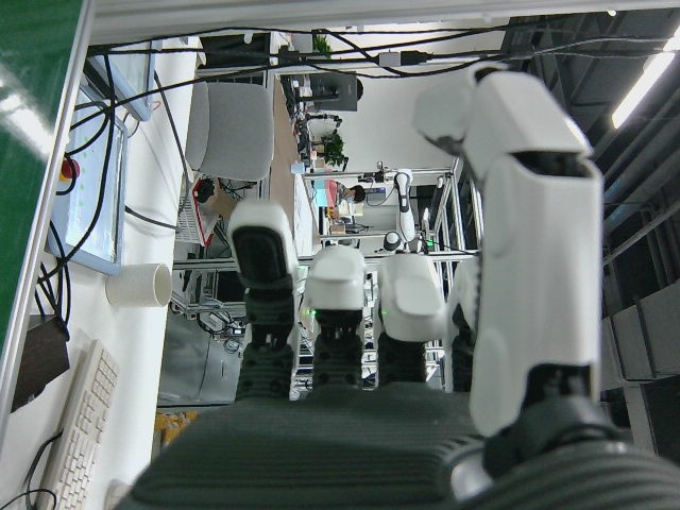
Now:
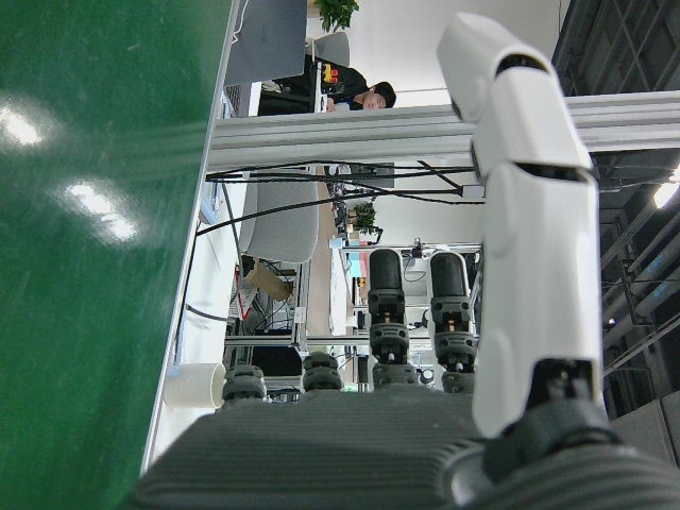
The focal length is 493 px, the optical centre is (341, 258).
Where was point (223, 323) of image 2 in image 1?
[171, 231]
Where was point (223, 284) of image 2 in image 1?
[169, 191]
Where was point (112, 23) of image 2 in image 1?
out of view
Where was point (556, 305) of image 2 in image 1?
moved
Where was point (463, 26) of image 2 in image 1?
out of view
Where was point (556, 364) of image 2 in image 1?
on the gripper
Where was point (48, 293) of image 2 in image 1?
out of view
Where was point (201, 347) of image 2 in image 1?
[147, 254]
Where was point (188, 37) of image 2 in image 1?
out of view
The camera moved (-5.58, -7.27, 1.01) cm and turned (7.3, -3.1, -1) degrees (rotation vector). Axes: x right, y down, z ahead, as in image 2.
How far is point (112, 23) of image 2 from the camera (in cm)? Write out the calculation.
In image 1: out of view, so can't triangulate
Estimated depth ≈ 24.5 cm
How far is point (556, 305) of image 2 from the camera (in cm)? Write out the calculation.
In image 1: it moved, so can't triangulate
Estimated depth ≈ 9.7 cm
